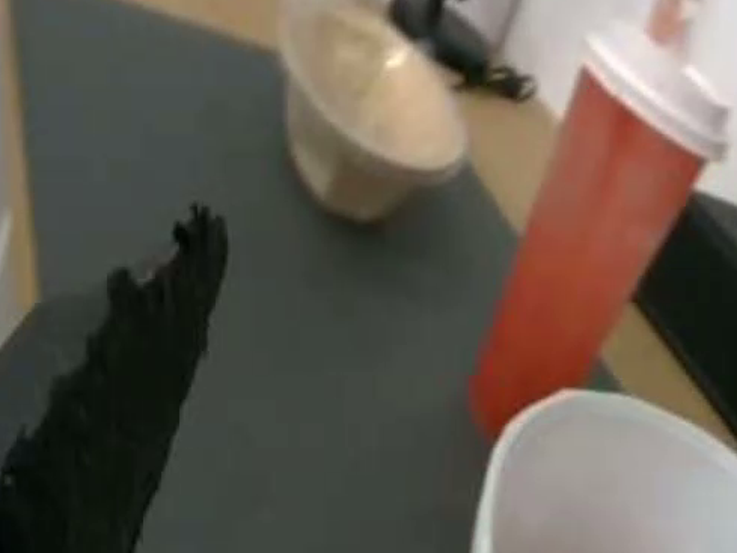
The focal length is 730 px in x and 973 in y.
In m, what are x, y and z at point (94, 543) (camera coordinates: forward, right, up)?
(0.093, -0.032, -0.024)

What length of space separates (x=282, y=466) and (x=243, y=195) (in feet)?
0.63

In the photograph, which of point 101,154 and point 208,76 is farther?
point 208,76

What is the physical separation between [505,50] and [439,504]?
2.691 feet

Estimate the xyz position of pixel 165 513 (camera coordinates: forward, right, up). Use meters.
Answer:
(0.323, -0.083, -0.074)

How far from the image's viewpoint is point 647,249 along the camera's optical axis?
0.38m

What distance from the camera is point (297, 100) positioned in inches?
20.06

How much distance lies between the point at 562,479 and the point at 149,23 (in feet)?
1.50

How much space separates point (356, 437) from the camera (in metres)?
0.40

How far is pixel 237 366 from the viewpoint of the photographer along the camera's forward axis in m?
0.40

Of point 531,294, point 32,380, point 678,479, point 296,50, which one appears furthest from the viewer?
point 296,50

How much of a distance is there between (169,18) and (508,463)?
0.47 meters

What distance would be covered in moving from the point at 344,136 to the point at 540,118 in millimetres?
544

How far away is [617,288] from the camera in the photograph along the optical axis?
1.260ft

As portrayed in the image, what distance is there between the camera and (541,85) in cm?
103.3

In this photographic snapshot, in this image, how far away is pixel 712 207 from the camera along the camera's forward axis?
2.112ft

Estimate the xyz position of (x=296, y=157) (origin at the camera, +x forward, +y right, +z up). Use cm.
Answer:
(53.9, -5.0, 6.5)

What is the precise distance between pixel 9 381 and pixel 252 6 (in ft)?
2.32

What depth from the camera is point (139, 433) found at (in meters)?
0.10

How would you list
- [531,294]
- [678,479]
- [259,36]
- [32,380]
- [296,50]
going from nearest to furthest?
1. [32,380]
2. [678,479]
3. [531,294]
4. [296,50]
5. [259,36]

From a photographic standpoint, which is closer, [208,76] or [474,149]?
[208,76]

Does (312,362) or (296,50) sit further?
(296,50)

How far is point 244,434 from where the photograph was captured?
0.37 metres
